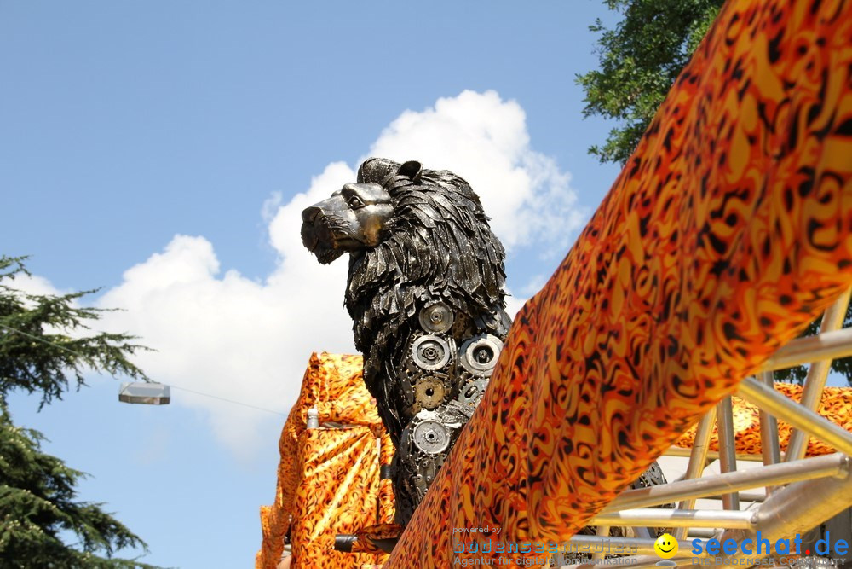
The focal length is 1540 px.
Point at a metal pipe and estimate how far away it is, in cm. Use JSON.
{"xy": [677, 518], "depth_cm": 406.1}
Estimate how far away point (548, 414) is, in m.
3.858
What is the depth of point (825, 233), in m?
3.110
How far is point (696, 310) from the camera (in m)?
3.348
